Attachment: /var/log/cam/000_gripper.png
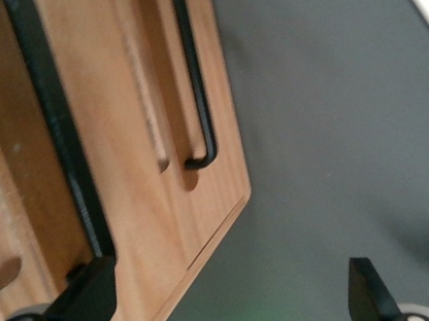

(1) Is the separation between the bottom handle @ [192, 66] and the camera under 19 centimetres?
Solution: nope
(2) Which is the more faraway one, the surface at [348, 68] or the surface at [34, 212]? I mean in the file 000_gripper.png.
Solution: the surface at [348, 68]
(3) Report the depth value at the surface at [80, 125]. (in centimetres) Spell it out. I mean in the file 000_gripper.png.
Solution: twenty-six centimetres
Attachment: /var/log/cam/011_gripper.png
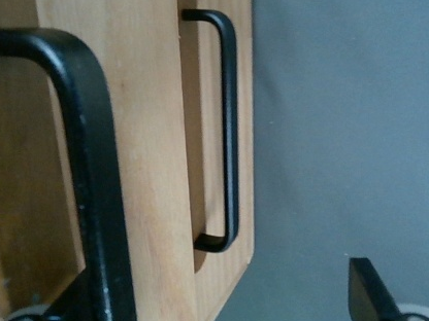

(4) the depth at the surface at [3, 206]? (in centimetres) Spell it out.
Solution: thirteen centimetres
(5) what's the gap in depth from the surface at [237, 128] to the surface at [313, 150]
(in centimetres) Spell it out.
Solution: twelve centimetres
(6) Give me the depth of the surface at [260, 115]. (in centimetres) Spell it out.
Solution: thirty-nine centimetres
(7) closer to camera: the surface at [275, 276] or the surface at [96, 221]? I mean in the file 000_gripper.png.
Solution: the surface at [96, 221]
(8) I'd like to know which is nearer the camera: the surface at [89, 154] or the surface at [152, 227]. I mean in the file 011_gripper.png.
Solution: the surface at [89, 154]
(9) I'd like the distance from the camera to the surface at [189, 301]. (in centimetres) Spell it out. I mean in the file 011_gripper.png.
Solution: twenty-four centimetres
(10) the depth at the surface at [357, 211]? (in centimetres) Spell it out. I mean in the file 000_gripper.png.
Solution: forty-six centimetres
